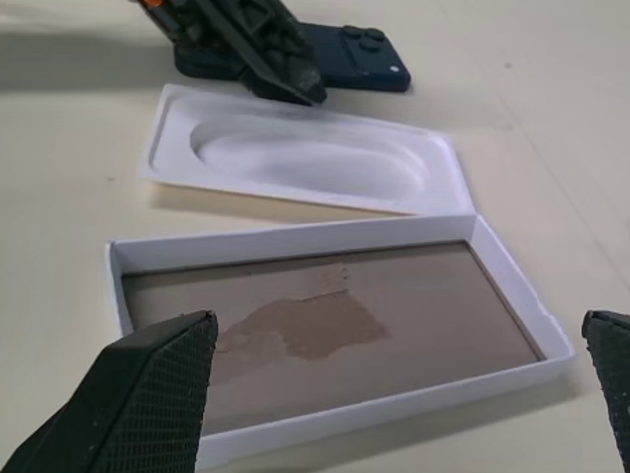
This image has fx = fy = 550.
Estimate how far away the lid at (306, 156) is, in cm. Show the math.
Real span ≈ 16.6 cm
Edges: (153, 131), (465, 183)
Span in the image = √((465 - 153)² + (183 - 131)²) = 316 px
Depth = focal length × real span / span in the image = 550 × 16.6 / 316 = 28.9 cm
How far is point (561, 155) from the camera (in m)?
0.36
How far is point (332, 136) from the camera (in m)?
0.31
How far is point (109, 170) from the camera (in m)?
0.25
